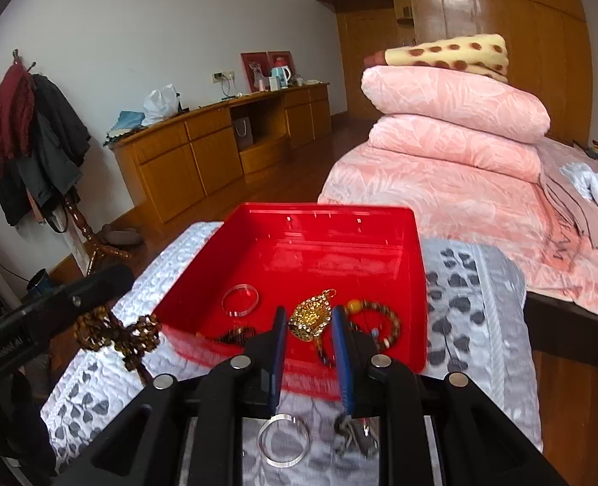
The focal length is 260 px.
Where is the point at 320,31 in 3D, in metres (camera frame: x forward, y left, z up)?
(2.746, -0.274, 3.012)

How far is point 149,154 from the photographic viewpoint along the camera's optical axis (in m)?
1.296

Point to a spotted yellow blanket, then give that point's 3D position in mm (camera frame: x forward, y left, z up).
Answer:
(456, 56), at (540, -491, 599)

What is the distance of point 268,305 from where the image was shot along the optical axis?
0.987 feet

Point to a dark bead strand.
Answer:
(236, 334)

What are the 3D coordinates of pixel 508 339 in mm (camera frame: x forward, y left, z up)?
(197, -228, -105)

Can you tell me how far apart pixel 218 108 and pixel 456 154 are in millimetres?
1545

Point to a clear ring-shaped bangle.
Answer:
[283, 439]

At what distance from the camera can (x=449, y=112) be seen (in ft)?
2.030

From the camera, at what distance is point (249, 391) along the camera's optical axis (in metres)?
0.069

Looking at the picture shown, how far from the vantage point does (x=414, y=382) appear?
64mm

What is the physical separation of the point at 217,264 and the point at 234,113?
6.249 ft

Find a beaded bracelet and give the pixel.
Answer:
(379, 322)

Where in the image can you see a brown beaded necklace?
[117,334]

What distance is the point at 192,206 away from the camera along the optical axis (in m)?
1.670

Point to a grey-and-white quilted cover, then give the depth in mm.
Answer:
[468, 309], 244 mm

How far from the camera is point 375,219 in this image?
1.099ft

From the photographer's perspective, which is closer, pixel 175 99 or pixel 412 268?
pixel 412 268

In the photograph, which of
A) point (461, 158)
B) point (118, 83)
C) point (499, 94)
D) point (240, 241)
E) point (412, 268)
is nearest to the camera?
point (412, 268)

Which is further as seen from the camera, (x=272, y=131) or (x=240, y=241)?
(x=272, y=131)

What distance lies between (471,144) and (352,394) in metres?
0.851

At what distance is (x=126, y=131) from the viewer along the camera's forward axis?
1.201 metres

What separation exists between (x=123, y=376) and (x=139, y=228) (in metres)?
1.789
